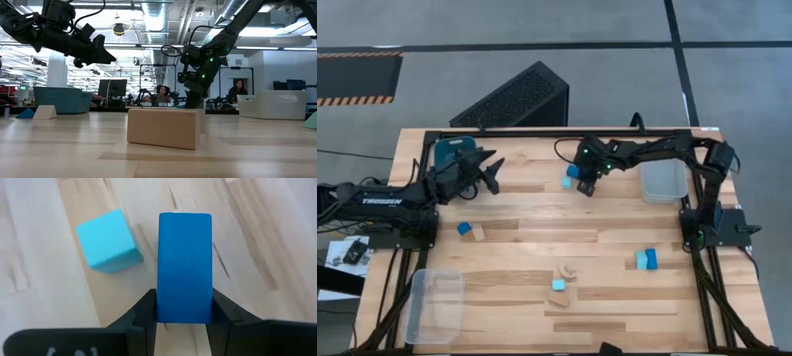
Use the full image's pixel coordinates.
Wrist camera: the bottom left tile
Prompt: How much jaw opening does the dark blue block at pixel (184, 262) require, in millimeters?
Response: It measures about 26 millimeters.

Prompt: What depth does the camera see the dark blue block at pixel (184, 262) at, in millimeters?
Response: About 78 millimeters from the camera.

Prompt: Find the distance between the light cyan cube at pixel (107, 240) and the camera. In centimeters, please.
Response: The camera is 8.9 centimeters from the light cyan cube at pixel (107, 240).

